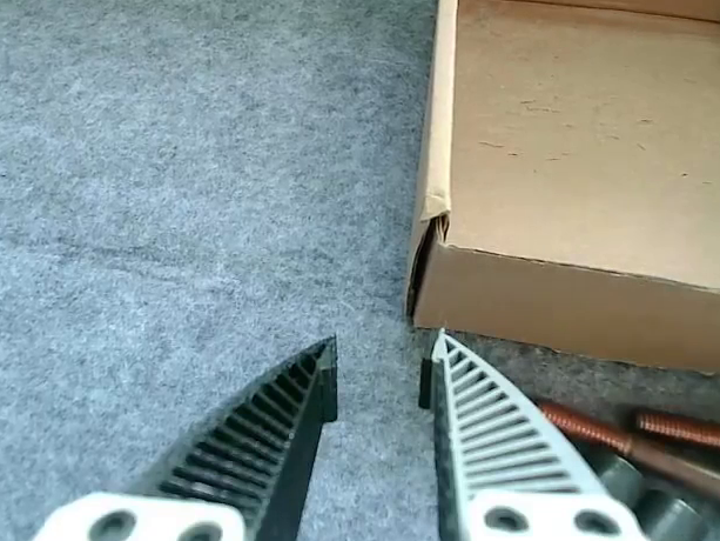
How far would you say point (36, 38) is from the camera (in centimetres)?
25.3

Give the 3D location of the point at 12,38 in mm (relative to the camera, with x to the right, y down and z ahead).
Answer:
(-166, -111, 254)

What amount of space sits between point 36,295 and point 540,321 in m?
0.171

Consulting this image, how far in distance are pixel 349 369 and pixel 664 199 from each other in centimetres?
13.8

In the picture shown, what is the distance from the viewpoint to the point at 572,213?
7.94 inches

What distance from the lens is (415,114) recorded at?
22.9 centimetres

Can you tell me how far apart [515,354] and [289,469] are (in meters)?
0.104

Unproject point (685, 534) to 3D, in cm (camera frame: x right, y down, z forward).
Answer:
(8.5, 6.9, 13.8)

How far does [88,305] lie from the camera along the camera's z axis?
0.613 ft

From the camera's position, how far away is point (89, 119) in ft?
0.750

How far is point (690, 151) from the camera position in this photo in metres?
0.214

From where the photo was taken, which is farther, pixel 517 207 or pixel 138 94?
pixel 138 94

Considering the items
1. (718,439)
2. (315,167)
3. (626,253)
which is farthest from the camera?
(315,167)

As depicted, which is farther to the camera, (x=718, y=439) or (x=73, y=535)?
(x=718, y=439)

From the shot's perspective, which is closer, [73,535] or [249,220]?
[73,535]

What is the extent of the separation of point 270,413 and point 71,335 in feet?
0.364

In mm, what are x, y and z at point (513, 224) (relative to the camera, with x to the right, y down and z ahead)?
(58, -17, 199)

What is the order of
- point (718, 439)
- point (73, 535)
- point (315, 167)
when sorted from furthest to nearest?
1. point (315, 167)
2. point (718, 439)
3. point (73, 535)

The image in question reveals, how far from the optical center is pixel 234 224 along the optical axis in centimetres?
20.2

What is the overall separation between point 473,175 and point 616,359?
0.085m

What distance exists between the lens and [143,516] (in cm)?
7.3

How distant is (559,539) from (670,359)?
0.121 meters

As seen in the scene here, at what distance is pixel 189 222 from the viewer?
202 mm
